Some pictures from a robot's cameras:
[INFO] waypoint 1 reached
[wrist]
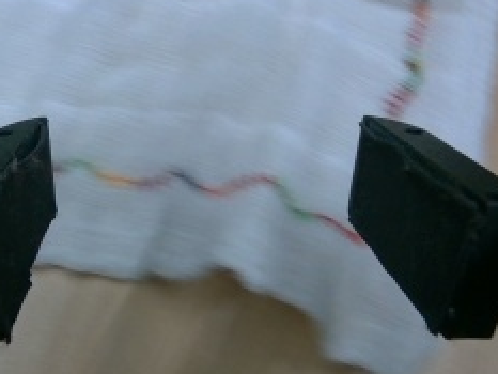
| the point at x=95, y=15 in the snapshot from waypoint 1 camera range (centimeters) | 16.6 |
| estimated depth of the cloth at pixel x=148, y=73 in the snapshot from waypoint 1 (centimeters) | 15.8 |
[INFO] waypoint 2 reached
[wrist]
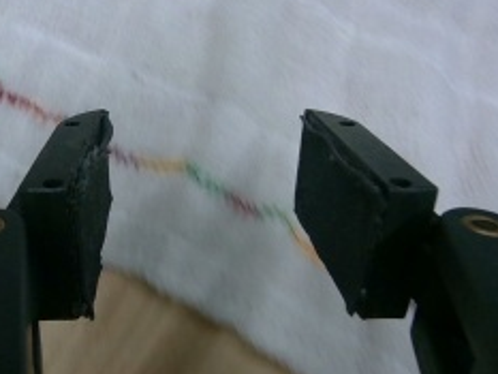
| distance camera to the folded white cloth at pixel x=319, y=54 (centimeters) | 15.0 |
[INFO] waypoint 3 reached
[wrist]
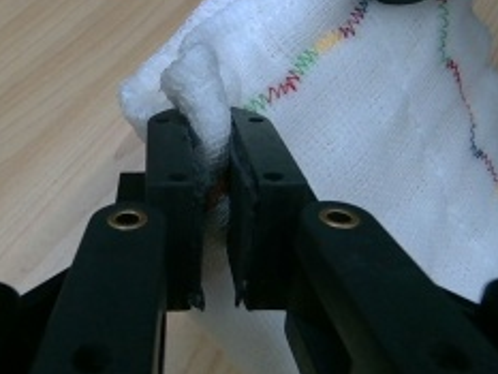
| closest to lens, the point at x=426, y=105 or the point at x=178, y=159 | point at x=178, y=159 |
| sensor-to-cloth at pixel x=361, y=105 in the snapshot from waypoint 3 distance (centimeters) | 12.1 |
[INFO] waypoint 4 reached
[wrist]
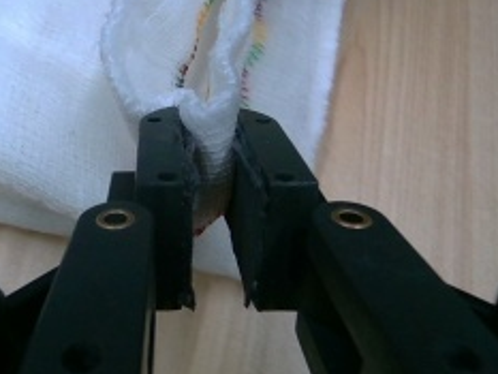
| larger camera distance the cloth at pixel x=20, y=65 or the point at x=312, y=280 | cloth at pixel x=20, y=65 |
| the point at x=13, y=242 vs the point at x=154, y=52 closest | point at x=154, y=52 |
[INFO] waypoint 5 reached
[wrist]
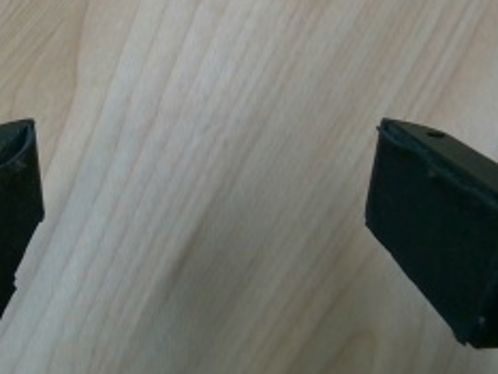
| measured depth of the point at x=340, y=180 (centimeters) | 13.1 |
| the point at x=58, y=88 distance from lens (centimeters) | 15.1 |
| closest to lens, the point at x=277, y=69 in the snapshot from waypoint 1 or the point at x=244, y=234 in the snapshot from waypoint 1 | point at x=244, y=234 in the snapshot from waypoint 1 |
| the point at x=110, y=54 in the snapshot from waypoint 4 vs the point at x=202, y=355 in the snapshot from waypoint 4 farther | point at x=202, y=355 in the snapshot from waypoint 4 |
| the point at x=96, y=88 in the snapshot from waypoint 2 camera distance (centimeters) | 13.2 |
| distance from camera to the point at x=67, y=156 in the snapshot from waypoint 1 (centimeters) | 14.5 |
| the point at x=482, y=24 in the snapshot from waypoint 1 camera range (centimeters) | 18.4 |
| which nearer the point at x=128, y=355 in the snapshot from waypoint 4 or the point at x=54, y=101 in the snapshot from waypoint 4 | point at x=128, y=355 in the snapshot from waypoint 4 |
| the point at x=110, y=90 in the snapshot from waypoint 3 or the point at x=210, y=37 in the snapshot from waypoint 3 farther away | point at x=110, y=90 in the snapshot from waypoint 3 |
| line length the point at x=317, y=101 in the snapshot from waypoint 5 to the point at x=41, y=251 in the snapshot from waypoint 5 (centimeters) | 9.5 |
